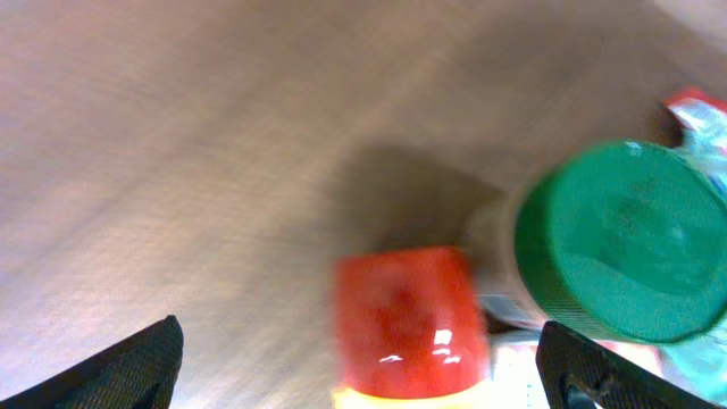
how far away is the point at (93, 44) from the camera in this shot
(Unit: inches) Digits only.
8.2
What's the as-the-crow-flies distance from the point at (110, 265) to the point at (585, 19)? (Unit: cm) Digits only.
31.9
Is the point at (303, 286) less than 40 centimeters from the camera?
yes
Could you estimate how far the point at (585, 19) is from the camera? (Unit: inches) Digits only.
9.5
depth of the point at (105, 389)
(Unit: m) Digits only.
0.067
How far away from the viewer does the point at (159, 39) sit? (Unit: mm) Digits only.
213
